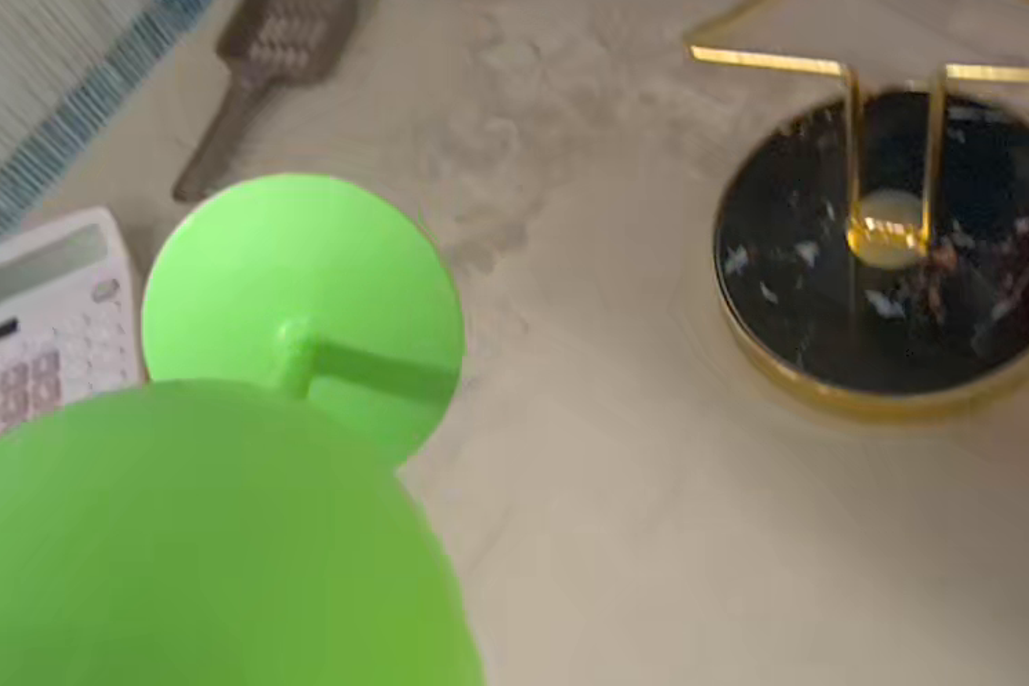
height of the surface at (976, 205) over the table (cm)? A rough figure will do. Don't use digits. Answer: two centimetres
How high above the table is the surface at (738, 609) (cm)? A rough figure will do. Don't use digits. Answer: zero centimetres
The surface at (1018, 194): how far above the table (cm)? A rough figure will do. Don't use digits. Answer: two centimetres
